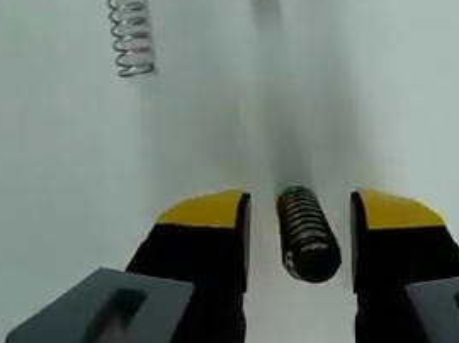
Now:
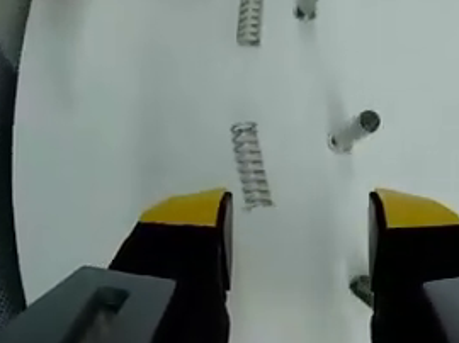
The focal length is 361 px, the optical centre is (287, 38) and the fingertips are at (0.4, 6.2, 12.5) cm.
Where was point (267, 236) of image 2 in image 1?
[150, 110]
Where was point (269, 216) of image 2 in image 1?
[152, 84]
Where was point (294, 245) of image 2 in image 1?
[188, 116]
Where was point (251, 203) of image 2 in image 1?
[127, 71]
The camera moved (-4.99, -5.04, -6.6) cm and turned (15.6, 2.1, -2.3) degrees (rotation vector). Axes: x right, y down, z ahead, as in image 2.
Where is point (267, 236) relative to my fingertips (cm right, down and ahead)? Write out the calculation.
Match in image 1: (150, 110)
Lens distortion: large, but it mostly cancels out here
Without the rotation = (150, 110) rotated by (-15.6, -2.1, 2.3) degrees = (115, 216)
Parallax in x = 115 - 267 = -152 px
Pixels from centre = 115 - 287 = -172 px
Depth = (focal length * move right - pixels from centre * move ahead) / parallax = (361 * (-4.99) - (-172) * (-6.6)) / (-152) = (-1801.39 - 1135.2) / (-152) = -2936.59 / (-152) = 19.3 cm
Right of the camera ~ -1.2 cm
Down from the camera ~ 11.9 cm
Offset = (right, down, depth) - fingertips = (-1.2, 11.9, 19.3) - (0.4, 6.2, 12.5) = (-1.6, 5.7, 6.8) cm
Between the fingers? no
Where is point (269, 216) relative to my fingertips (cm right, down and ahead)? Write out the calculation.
Match in image 1: (152, 84)
Lens distortion: large, but it mostly cancels out here
Without the rotation = (152, 84) rotated by (-15.6, -2.1, 2.3) degrees = (122, 185)
Parallax in x = 122 - 269 = -147 px
Pixels from centre = 122 - 287 = -165 px
Depth = (focal length * move right - pixels from centre * move ahead) / parallax = (361 * (-4.99) - (-165) * (-6.6)) / (-147) = (-1801.39 - 1089) / (-147) = -2890.39 / (-147) = 19.7 cm
Right of the camera ~ -1.1 cm
Down from the camera ~ 10.6 cm
Offset = (right, down, depth) - fingertips = (-1.1, 10.6, 19.7) - (0.4, 6.2, 12.5) = (-1.5, 4.4, 7.2) cm
Between the fingers? no
